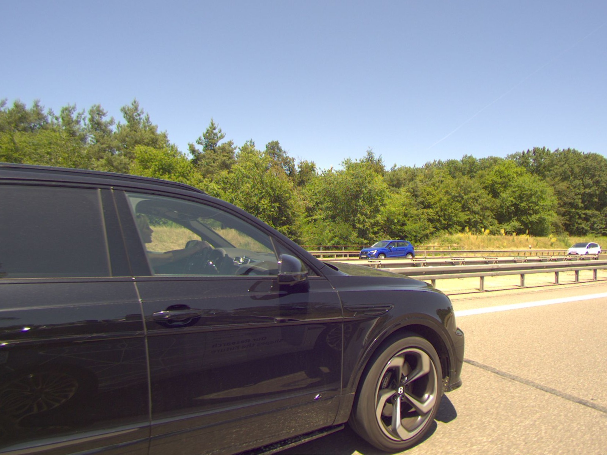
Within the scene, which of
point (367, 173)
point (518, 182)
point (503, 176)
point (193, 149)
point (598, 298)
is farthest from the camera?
point (503, 176)

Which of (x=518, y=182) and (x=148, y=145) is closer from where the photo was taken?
(x=148, y=145)

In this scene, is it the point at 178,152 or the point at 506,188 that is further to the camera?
the point at 506,188

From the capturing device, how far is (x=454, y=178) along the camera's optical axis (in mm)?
66792

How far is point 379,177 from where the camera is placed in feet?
219

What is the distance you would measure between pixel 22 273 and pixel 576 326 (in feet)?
24.4

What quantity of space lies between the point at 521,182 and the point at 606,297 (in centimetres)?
6712

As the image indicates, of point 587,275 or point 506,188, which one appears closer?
point 587,275

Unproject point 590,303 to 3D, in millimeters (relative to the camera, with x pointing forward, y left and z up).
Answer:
(8202, -6303, -1602)

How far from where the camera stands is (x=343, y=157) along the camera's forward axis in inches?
2323

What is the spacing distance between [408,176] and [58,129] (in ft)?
168

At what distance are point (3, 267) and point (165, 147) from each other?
1612 inches

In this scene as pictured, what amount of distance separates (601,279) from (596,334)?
9.31 meters

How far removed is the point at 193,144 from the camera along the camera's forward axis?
49.0 meters

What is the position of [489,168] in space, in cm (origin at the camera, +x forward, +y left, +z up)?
(7633, -3797, 1152)

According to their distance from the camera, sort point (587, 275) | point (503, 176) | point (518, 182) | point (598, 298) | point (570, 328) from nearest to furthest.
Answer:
point (570, 328) < point (598, 298) < point (587, 275) < point (518, 182) < point (503, 176)

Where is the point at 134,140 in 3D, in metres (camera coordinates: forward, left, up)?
(44.29, 20.03, 9.88)

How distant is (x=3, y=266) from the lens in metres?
2.49

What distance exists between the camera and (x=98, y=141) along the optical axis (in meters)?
40.9

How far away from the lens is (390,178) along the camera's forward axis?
67147mm

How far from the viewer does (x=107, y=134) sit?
141 feet

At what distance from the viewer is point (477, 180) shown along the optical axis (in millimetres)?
68988

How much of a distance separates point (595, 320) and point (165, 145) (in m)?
40.3
